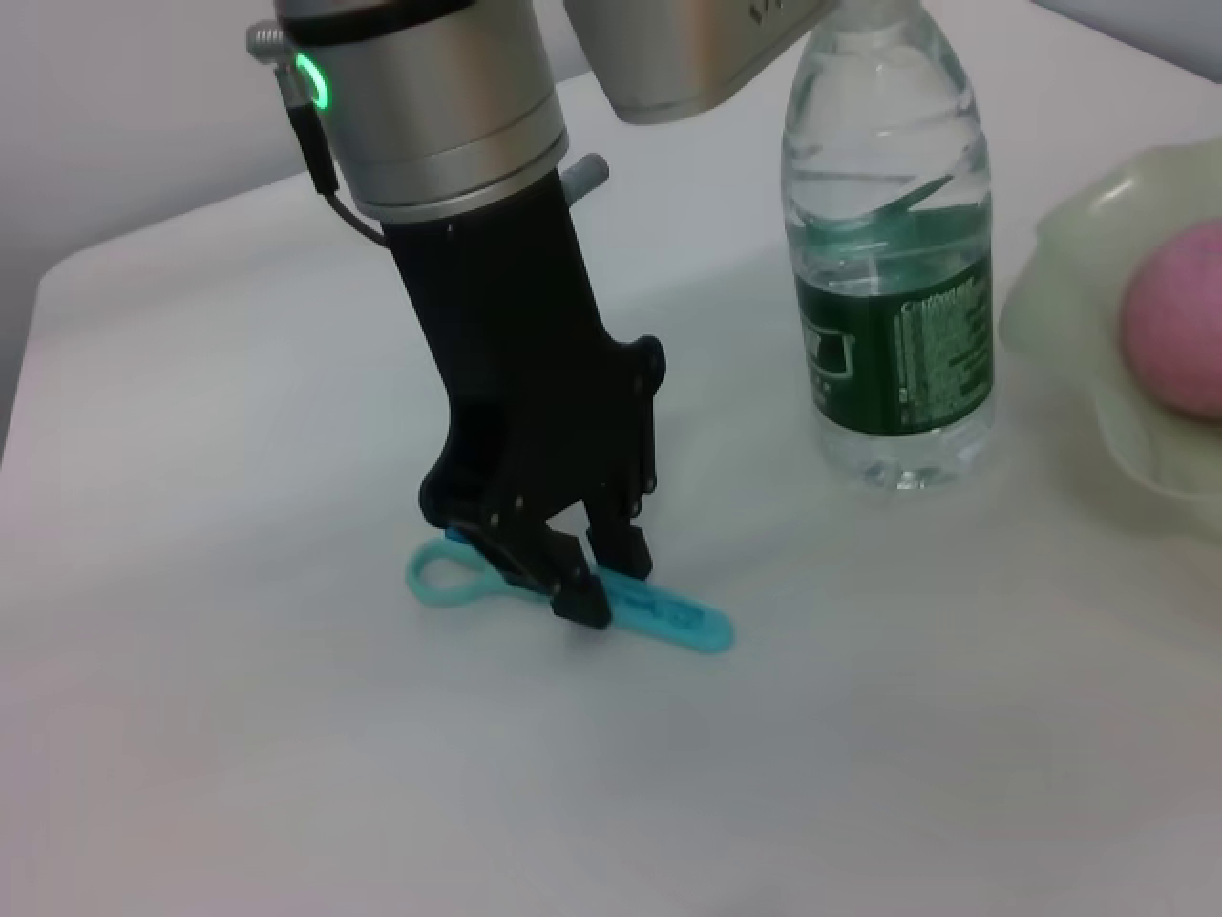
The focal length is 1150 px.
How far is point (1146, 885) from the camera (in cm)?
27.2
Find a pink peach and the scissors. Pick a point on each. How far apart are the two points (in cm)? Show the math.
Pink peach: at (1184, 316), depth ~ 35.4 cm
Scissors: at (659, 612), depth ~ 36.2 cm
Difference across the image ~ 18.3 cm
Depth difference = 36.2 - 35.4 = 0.8 cm
Distance = sqrt(difference across the image**2 + depth difference**2) = sqrt(18.3**2 + 0.8**2) = 18.3 cm
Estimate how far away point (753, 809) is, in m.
0.31
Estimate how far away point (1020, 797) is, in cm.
29.5
